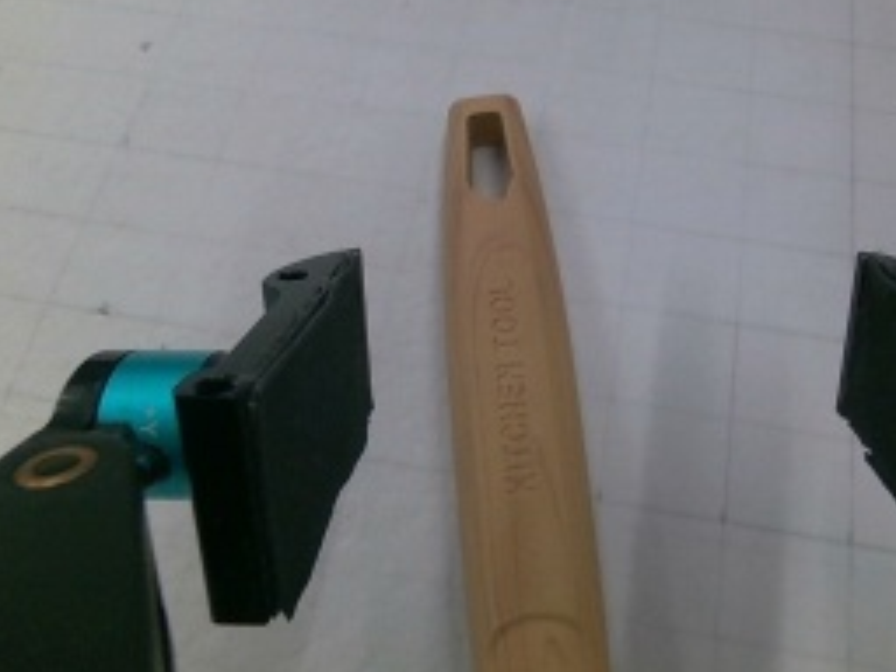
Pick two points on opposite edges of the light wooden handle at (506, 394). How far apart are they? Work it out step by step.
True span ≈ 2.3 cm
Edges: (451, 400), (576, 387)
Apparent span = √((576 - 451)² + (400 - 387)²) = 126 px
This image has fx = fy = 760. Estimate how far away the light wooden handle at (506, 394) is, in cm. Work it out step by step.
Distance from the camera = focal length · true span / apparent span = 760 · 2.3 / 126 = 13.9 cm
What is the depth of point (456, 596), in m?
0.136
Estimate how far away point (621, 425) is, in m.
0.149
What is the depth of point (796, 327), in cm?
15.7
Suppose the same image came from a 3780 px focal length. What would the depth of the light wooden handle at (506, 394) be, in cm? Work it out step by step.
Distance from the camera = focal length · true span / apparent span = 3780 · 2.3 / 126 = 69.0 cm
